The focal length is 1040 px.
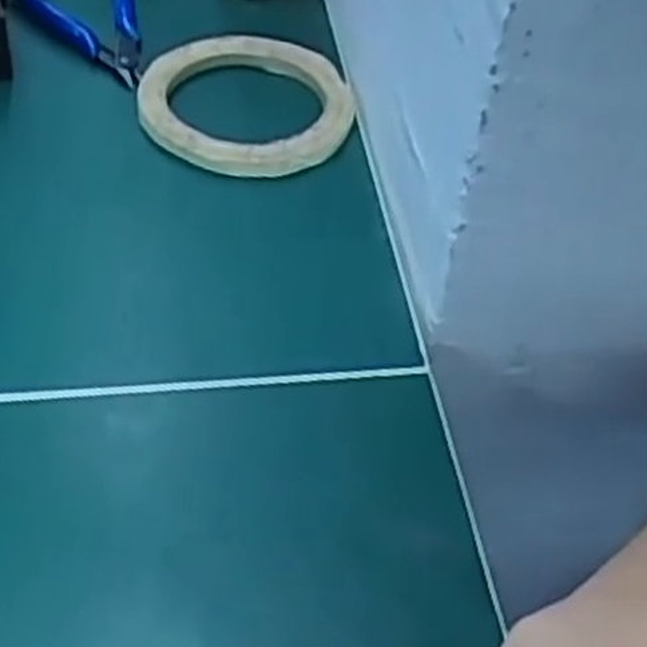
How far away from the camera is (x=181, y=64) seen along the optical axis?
22.10 inches

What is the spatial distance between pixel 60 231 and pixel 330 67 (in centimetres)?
18.3

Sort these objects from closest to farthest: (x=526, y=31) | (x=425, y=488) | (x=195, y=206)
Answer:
(x=526, y=31), (x=425, y=488), (x=195, y=206)

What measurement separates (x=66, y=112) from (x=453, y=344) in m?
0.242

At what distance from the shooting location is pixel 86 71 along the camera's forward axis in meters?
0.567

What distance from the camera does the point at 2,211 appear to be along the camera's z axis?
0.498 meters

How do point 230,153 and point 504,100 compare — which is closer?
point 504,100

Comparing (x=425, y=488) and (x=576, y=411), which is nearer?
(x=425, y=488)

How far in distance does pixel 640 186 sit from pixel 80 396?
0.790 feet

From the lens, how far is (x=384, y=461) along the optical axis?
1.385 feet

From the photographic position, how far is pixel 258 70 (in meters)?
0.576

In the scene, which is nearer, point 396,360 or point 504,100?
point 504,100

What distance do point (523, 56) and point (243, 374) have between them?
0.172 meters

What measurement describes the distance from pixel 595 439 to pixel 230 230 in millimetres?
216

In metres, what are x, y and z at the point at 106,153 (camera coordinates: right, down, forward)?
(-0.111, -0.087, 0.521)

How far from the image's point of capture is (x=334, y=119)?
0.539 meters

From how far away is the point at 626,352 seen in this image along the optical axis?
1.654ft

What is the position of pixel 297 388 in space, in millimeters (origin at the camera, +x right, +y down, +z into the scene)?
(-11, 27, 441)

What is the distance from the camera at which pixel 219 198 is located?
51.2 cm

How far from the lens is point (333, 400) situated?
441 mm

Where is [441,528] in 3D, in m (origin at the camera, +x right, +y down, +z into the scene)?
(0.044, 0.077, 0.403)

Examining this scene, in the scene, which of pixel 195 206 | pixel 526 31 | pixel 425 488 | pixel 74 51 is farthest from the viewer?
pixel 74 51

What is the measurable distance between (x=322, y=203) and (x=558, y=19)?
0.650 ft
